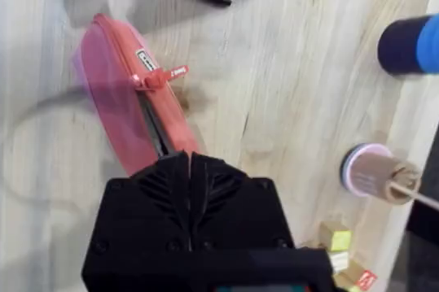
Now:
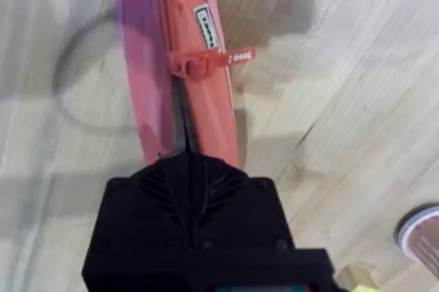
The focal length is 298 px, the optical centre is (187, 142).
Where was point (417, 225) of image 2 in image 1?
[351, 166]
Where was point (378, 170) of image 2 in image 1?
[306, 135]
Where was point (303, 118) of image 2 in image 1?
[238, 113]
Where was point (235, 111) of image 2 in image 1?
[189, 124]
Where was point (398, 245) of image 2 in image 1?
[346, 187]
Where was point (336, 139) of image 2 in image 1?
[268, 121]
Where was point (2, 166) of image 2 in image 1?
[0, 240]
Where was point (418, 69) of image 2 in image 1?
[298, 56]
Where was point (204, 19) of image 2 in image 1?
[144, 57]
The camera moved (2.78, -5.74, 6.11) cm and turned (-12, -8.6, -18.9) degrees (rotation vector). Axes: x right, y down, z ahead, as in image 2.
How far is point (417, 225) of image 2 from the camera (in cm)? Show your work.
Same point in image 1: (351, 166)
Lens distortion: small
With the camera's turn undone = (351, 166) rotated by (12, 8.6, 18.9) degrees = (403, 168)
Parallax in y = 168 - 225 = -57 px
Pixels from centre = 168 - 142 = 26 px
Depth = (focal length * move down - pixels from centre * move ahead) / parallax = (298 * (-5.74) - 26 * 6.11) / (-57) = (-1710.52 - 158.86) / (-57) = -1869.38 / (-57) = 32.8 cm
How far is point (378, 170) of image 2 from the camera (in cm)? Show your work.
Same point in image 1: (306, 135)
Lens distortion: small
With the camera's turn undone = (306, 135) rotated by (12, 8.6, 18.9) degrees = (369, 120)
Parallax in y = 120 - 170 = -50 px
Pixels from centre = 120 - 142 = -22 px
Depth = (focal length * move down - pixels from centre * move ahead) / parallax = (298 * (-5.74) - (-22) * 6.11) / (-50) = (-1710.52 - (-134.42)) / (-50) = -1576.1 / (-50) = 31.5 cm
